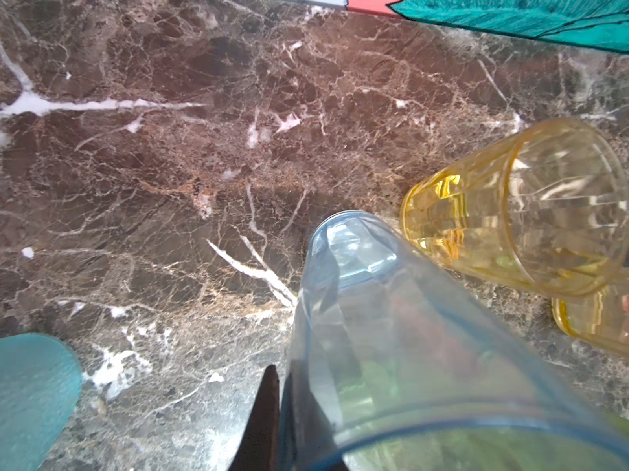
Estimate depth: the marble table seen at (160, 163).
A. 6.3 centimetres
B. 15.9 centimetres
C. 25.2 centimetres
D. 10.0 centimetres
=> B
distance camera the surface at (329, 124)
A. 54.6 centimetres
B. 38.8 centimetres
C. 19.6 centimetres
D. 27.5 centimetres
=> C
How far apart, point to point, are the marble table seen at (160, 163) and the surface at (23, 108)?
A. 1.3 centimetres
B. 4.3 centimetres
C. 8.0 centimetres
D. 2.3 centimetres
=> C
